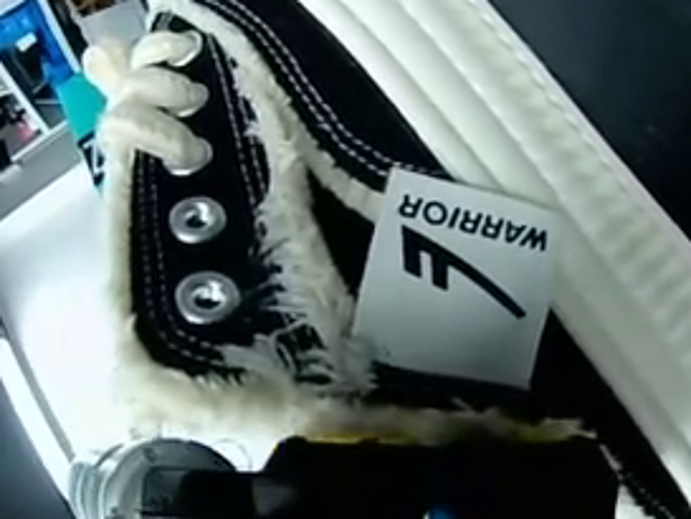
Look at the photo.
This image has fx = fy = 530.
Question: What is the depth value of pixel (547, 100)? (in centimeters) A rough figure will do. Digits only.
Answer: 10

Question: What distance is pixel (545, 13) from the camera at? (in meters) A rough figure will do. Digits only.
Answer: 0.09

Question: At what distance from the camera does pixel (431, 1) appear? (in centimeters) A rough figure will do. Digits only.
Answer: 11

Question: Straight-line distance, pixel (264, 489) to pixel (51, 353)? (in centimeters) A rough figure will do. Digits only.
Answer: 393

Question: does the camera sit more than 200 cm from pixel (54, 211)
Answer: Yes.

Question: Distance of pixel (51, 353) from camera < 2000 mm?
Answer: No.

